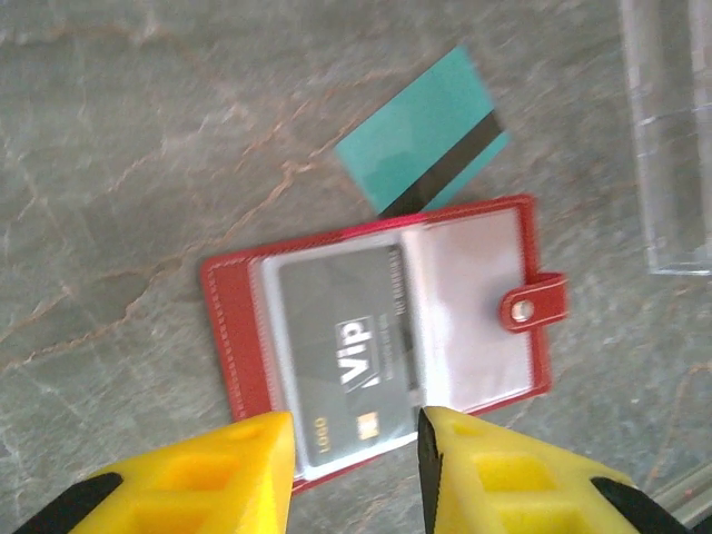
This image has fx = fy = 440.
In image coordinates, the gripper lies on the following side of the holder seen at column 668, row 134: left.
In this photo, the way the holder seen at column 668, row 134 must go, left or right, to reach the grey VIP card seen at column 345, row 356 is left.
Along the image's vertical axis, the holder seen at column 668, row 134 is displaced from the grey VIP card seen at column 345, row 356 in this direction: up.
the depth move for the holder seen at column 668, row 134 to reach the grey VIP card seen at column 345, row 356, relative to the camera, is closer
